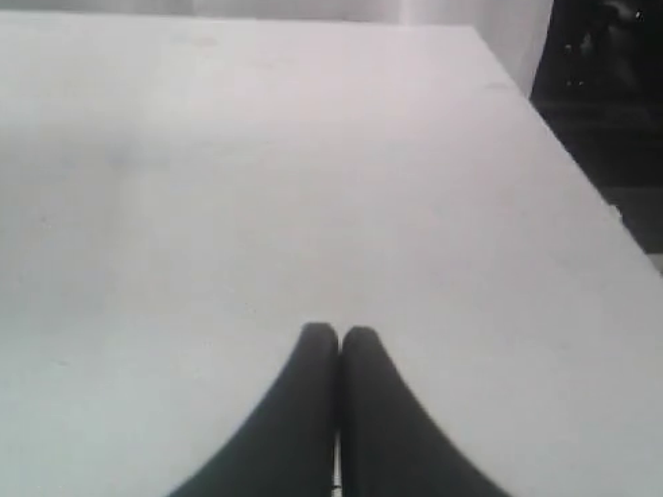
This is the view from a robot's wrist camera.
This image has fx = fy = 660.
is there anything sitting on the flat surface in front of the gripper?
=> no, the surface in front of the gripper looks empty.
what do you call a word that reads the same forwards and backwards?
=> a palindrome
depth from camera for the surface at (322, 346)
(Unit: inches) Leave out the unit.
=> 4.3
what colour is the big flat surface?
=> white or pale grey
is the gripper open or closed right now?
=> it looks closed, with the two fingers together.
